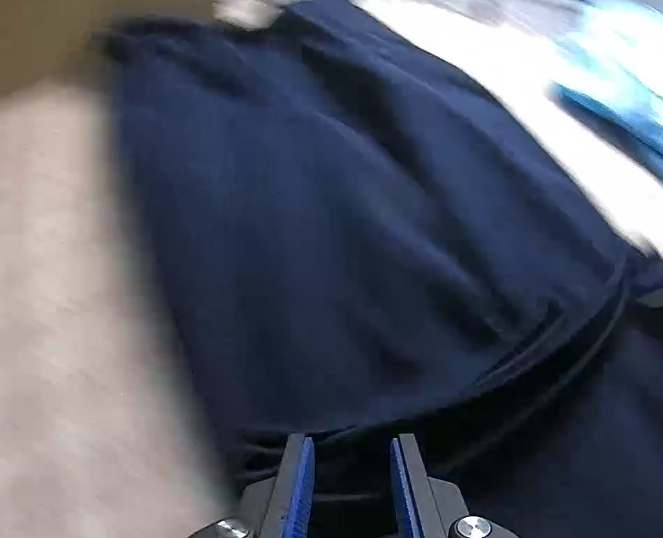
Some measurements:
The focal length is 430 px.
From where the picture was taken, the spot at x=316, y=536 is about 0.127 m away.
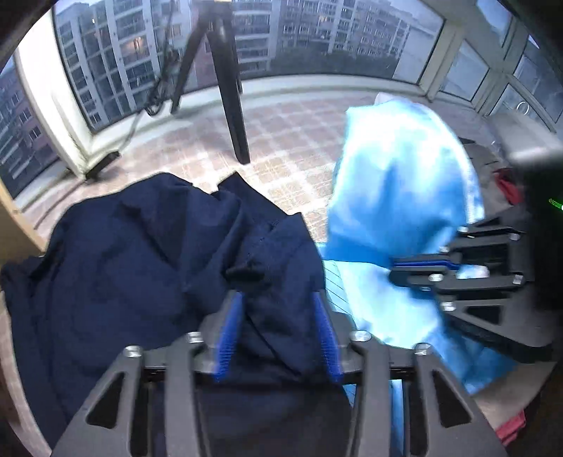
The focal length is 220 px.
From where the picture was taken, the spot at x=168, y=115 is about 0.258 m away.
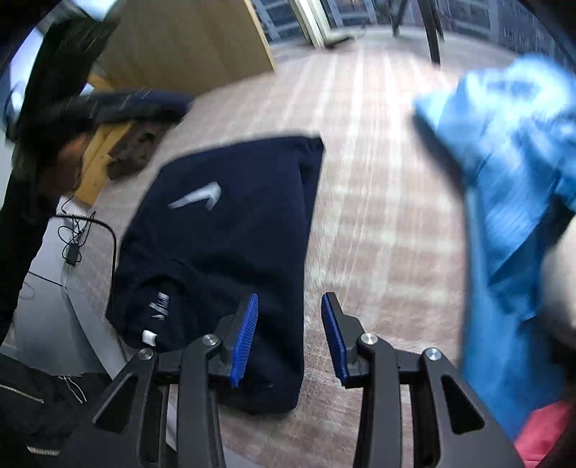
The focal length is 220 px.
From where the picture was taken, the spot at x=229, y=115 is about 0.324 m away.
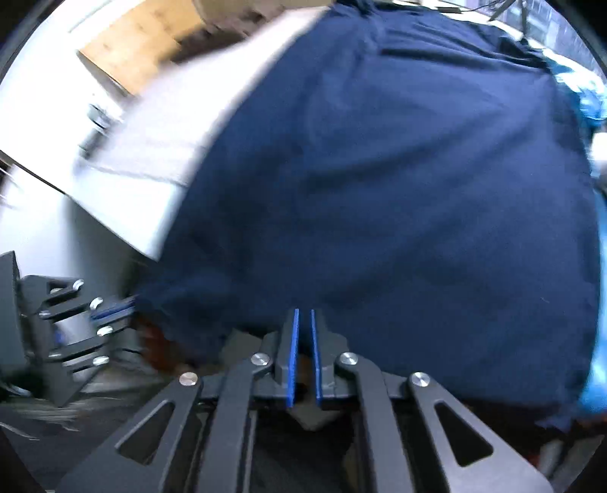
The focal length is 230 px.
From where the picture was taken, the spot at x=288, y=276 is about 0.141 m away.
